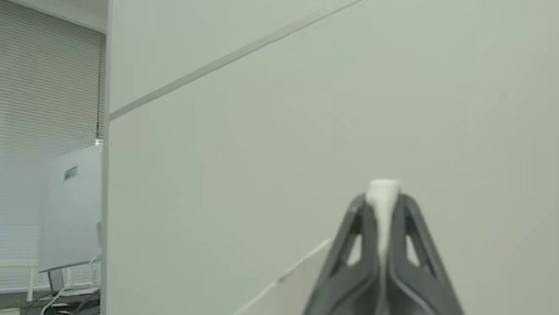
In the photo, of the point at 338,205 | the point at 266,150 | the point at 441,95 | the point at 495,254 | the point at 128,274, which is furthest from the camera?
the point at 128,274

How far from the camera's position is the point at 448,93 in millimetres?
551

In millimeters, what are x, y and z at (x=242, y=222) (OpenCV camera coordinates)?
(-57, 106, 766)

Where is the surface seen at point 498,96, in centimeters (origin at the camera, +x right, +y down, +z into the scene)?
(26.0, -7.6, 50.5)

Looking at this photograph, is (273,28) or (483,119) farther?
(273,28)

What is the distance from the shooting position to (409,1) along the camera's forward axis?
23.89 inches

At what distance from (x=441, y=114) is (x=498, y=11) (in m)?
0.143

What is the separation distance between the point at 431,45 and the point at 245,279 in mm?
459

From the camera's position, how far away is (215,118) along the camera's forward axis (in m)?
0.841

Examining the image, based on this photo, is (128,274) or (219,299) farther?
(128,274)

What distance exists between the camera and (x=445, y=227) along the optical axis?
53.0cm

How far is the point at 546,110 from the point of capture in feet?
1.526

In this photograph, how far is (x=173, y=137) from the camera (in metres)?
0.908

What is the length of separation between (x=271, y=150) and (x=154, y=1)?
445 millimetres

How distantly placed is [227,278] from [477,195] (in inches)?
17.44

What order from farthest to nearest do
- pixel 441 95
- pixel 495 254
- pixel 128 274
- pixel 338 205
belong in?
pixel 128 274 → pixel 338 205 → pixel 441 95 → pixel 495 254

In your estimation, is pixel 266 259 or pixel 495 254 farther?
pixel 266 259

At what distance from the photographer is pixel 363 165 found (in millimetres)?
625

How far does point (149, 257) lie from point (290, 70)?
0.456m

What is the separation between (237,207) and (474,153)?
1.338 feet

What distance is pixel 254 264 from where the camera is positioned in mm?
737

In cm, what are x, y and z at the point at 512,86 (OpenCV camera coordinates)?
(27.3, -8.7, 49.5)

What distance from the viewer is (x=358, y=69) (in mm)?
651
